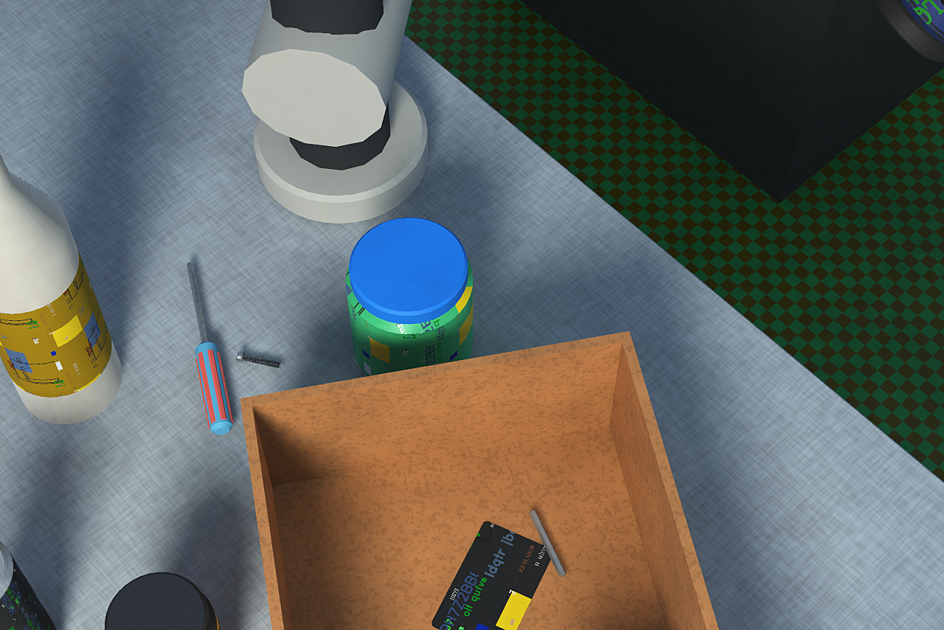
The scene depth at point 606,33 is 2338 mm.
The jar at 409,296 sits 1064 mm from the camera.
As the crow flies, the jar at 409,296 to the screwdriver at 210,372 is 175 mm.
Relative to the camera, point 644,424 sits at a depth of 1002 mm.
